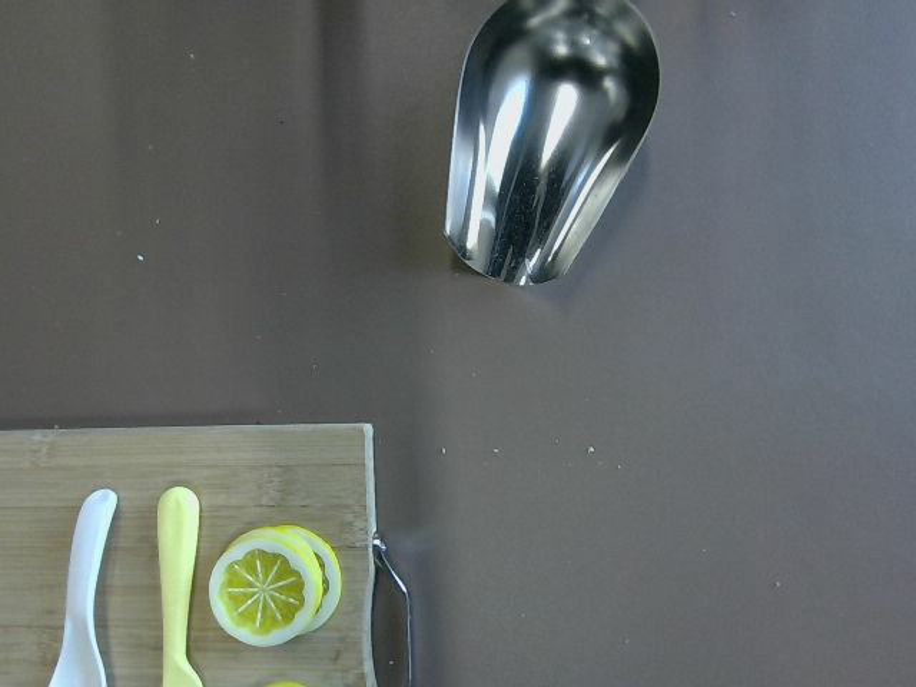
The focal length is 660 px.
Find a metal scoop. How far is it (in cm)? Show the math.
Position in the image: (558, 93)
Edge pixels: (455, 125), (635, 152)
Size in pixels = √((635 - 455)² + (152 - 125)²) = 182 px
Real size ≈ 9.0 cm
Depth = focal length · real size / size in pixels = 660 · 9.0 / 182 = 32.6 cm
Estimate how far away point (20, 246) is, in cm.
38.6
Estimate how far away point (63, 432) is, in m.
0.369
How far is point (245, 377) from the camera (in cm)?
37.6
